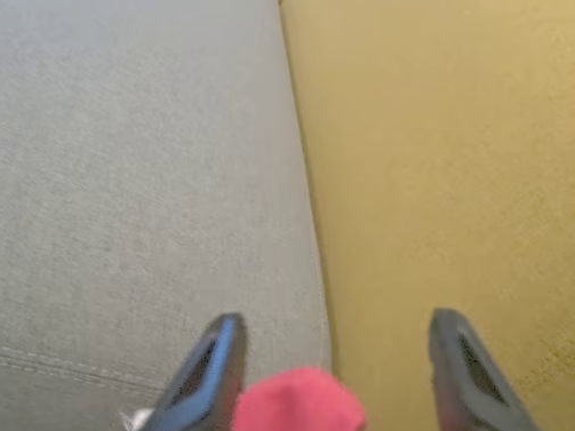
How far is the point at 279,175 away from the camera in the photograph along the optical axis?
0.58 metres

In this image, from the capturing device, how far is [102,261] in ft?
1.22

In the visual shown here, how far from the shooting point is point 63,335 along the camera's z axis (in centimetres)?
33.2

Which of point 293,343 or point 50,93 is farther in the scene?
point 50,93

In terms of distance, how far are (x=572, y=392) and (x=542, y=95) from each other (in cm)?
20.2

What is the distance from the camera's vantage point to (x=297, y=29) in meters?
1.02

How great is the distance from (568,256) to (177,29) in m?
0.53

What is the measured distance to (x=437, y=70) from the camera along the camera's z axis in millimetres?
527

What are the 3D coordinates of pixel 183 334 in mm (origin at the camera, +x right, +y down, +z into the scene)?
(-68, 78, 367)

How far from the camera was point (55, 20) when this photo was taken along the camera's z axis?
1.832 feet

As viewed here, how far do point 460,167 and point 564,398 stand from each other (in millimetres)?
190

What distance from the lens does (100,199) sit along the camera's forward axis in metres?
0.41

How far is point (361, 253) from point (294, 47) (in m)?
0.57

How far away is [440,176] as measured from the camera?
45.2cm

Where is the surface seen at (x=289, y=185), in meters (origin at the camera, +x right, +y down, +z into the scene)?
(0.003, -0.029, 0.576)

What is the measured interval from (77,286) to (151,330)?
0.05m

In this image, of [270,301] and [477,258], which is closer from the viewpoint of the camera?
[477,258]

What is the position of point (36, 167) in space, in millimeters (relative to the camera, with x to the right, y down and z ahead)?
(-169, -31, 399)

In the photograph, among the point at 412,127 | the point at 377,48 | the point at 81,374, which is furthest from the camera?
the point at 377,48

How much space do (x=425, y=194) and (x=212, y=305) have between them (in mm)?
196

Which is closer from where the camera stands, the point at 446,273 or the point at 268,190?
the point at 446,273

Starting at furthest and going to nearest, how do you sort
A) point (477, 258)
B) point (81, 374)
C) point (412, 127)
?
point (412, 127) → point (477, 258) → point (81, 374)

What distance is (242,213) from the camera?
19.26 inches
